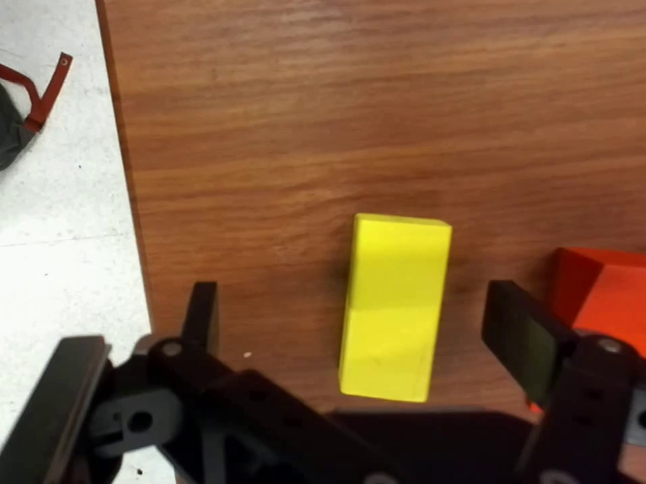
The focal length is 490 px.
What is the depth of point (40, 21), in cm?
88.1
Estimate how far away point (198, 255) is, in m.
0.17
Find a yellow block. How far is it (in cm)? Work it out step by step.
Location: (400, 251)
Opposite edges: (385, 398), (404, 217)
Size in pixels = √((404 − 385)² + (398 − 217)²) = 182 px
Real size ≈ 6.1 cm
Distance = focal length × real size / size in pixels = 490 × 6.1 / 182 = 16.4 cm
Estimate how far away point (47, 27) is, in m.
0.88
